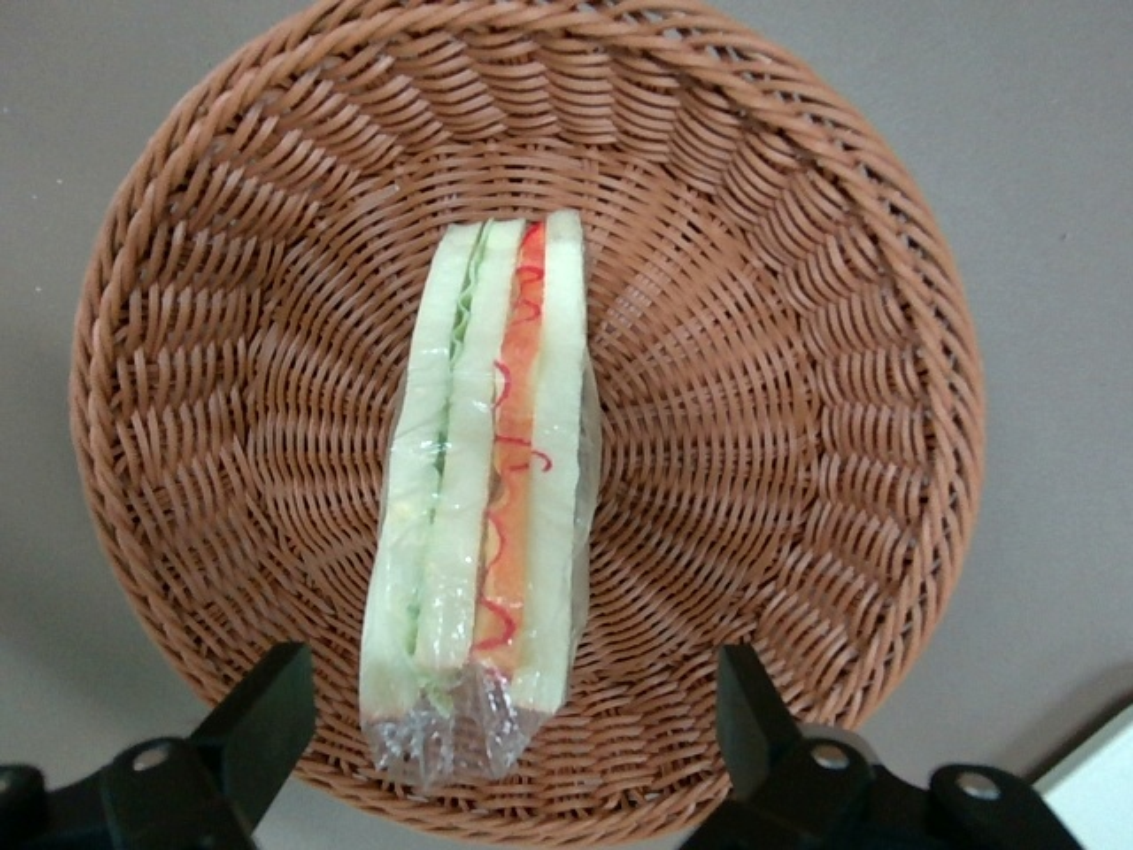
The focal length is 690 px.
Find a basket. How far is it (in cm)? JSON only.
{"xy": [795, 355], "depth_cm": 24.4}
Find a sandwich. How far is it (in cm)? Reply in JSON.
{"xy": [484, 498], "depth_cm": 17.1}
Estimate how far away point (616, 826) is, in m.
0.249
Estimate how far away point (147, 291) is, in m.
0.221
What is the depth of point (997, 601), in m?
0.277
